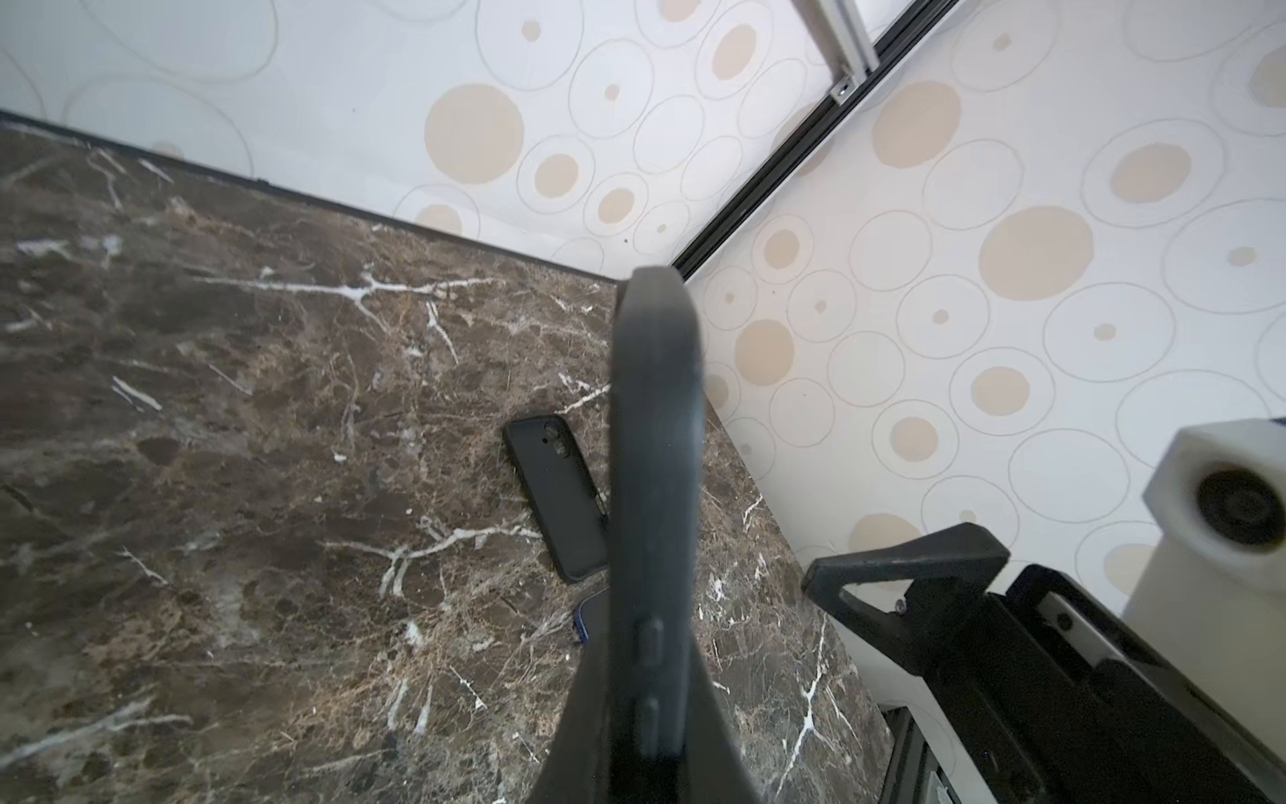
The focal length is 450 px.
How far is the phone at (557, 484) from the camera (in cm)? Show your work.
Actual size ≈ 14.8 cm
Opposite edges: (531, 417), (593, 573)
Apparent size = √((593 - 531)² + (573 - 417)²) = 168 px
Distance = focal length × actual size / apparent size = 450 × 14.8 / 168 = 39.6 cm
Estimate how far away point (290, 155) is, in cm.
40.7
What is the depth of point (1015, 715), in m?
0.17
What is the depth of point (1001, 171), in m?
0.56
